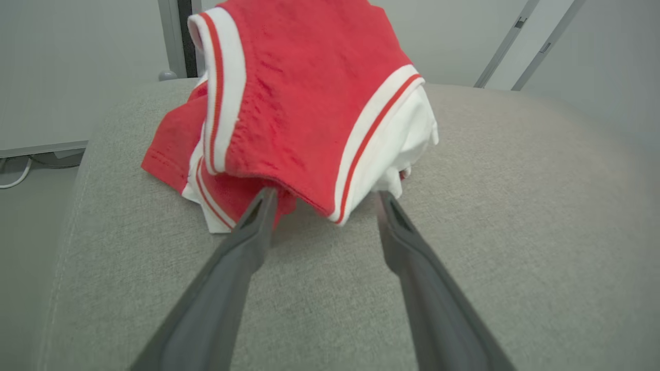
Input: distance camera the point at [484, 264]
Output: 0.189 metres
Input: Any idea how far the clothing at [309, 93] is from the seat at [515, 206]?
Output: 0.238 metres
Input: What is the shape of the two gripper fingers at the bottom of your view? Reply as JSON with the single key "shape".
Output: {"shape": "long and tapered towards the tips"}
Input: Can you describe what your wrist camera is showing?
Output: A crumpled red and white piece of fabric with striped edging lies on a grey, fabric-textured surface, with my two dark gripper fingers pointing towards it.
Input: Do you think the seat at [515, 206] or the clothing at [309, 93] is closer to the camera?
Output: the clothing
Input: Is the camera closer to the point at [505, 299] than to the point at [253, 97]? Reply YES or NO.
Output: NO
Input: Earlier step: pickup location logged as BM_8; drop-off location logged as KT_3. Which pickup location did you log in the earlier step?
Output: The pickup location I logged was BM_8.
